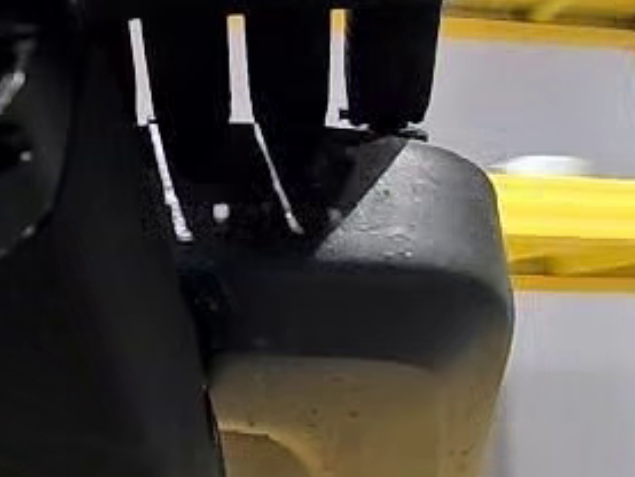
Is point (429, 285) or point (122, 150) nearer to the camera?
point (122, 150)

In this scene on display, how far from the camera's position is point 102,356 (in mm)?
63

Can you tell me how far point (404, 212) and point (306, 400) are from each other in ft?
0.094

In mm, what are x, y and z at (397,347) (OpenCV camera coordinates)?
(9, 14, 91)

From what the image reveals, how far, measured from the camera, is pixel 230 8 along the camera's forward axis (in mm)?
78

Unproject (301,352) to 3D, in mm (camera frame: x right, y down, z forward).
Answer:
(-2, 14, 86)

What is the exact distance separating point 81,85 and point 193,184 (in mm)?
44

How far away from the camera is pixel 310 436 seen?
3.70 inches

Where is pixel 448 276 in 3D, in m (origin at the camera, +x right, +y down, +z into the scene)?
(0.016, 0.005, 0.093)

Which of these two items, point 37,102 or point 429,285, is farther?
point 429,285

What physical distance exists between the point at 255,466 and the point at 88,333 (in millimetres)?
44

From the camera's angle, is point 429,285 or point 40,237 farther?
point 429,285

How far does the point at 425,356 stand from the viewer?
9.2 cm

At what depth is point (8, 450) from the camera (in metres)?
0.066

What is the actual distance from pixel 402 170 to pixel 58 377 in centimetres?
6.0

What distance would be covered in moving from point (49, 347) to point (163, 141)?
0.061 metres

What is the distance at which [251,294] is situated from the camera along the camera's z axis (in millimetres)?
85

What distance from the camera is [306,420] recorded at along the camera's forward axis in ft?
0.302

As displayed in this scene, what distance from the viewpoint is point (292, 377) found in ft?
0.286

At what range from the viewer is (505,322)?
0.099 meters
